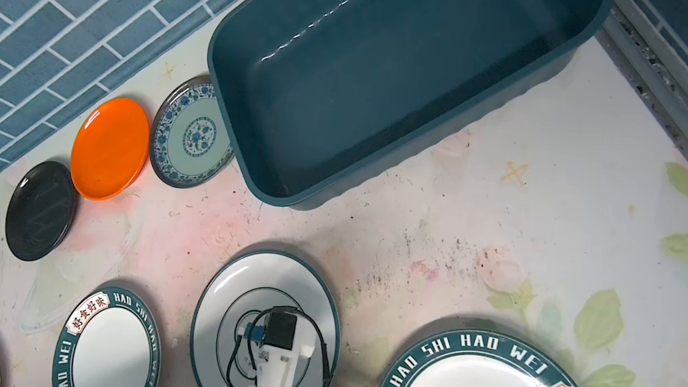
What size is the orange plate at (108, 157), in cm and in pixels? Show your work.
True span ≈ 14.7 cm
Opposite edges: (107, 198), (113, 99)
Span in the image = √((113 − 107)² + (198 − 99)²) = 99 px
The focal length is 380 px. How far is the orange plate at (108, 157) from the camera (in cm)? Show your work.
Depth = focal length × true span ÷ span in the image = 380 × 14.7 ÷ 99 = 56.4 cm
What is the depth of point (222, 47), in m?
0.45
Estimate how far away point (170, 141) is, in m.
0.53
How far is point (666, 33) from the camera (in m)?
0.38
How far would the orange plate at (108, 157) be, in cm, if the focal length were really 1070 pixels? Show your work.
Depth = focal length × true span ÷ span in the image = 1070 × 14.7 ÷ 99 = 158.9 cm
